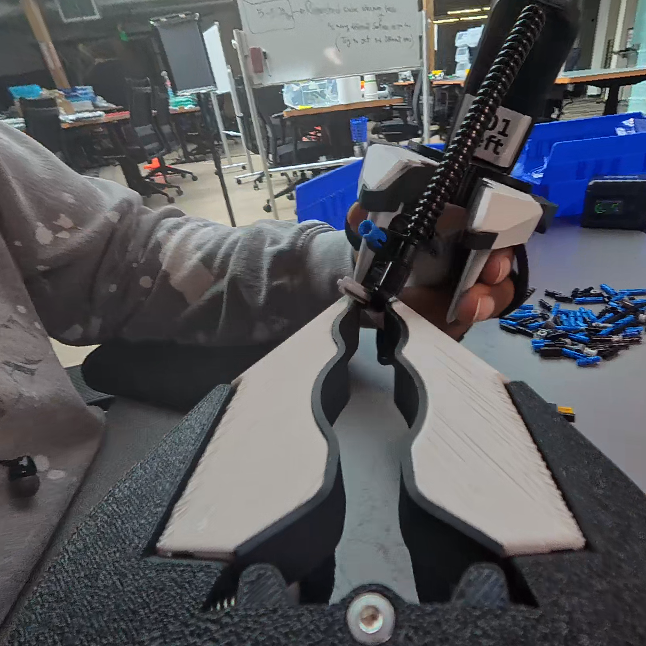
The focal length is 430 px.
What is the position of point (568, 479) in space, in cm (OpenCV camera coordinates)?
(4.3, 2.7, 6.8)

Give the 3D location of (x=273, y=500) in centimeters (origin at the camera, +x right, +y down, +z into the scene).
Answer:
(-0.7, 2.9, 7.0)

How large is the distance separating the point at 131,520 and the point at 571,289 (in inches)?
17.12

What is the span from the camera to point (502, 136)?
23.9 cm

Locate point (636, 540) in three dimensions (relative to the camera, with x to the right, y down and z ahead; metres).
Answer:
(0.047, 0.032, 0.057)

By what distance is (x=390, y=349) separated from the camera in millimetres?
128

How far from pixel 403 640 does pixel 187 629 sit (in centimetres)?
2.5

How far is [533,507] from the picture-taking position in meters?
0.064

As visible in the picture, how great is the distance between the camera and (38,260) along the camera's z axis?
34.1cm

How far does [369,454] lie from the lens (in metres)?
0.261

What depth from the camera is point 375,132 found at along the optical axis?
378.0 cm

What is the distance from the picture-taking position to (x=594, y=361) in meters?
0.292

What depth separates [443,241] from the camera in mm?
206

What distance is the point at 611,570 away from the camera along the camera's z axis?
0.178 ft
